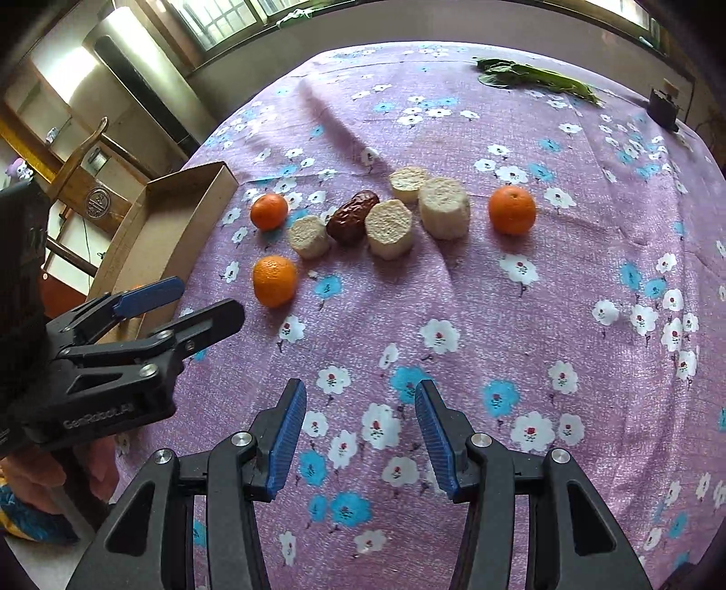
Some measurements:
Input: Looking at this photo, is pixel <347, 459> or pixel <242, 378> farther from where the picture was taken? Tell me briefly.
Output: Pixel <242, 378>.
Input: Looking at this photo, is pixel <199, 159> or pixel <258, 90> farther from where the picture was taken? Tell me briefly.
Output: Pixel <258, 90>.
Input: Looking at this photo, is pixel <387, 474> or pixel <176, 203> farther from where the picture was taken? Tell me briefly.
Output: Pixel <176, 203>.
Input: Please report the distance between the lens and pixel <342, 469>. A rough figure will do. Answer in a sentence.
Output: I'd say 144 mm.
Input: how far between pixel <347, 459> and pixel <387, 474>
A rough figure will do. Tell me briefly.
Output: 25 mm or so.
Input: Not the pixel distance, the real one: how far is pixel <258, 90> from pixel <342, 469>? A rough figure will do. Tell me briefly.
Output: Estimated: 1936 mm.
